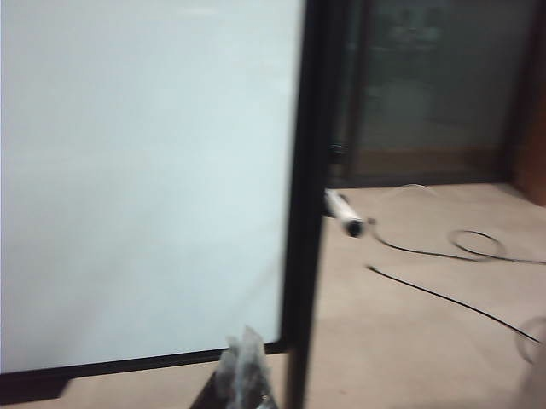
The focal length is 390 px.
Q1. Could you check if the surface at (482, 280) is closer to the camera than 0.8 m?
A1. nope

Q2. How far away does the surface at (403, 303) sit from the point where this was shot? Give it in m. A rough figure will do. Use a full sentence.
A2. The surface at (403, 303) has a depth from the camera of 1.5 m.

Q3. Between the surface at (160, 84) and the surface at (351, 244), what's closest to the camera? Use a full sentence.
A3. Looking at the surface at (160, 84) and the surface at (351, 244), what sits nearer the lens is the surface at (160, 84).

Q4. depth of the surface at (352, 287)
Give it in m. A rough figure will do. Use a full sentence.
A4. Looking through the camera, the surface at (352, 287) is about 1.6 m away.

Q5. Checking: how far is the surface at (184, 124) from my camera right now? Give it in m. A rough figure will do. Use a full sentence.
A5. The estimated depth of the surface at (184, 124) from the camera is 0.3 m.

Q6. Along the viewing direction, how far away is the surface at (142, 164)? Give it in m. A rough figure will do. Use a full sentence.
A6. The depth of the surface at (142, 164) is 0.3 m.

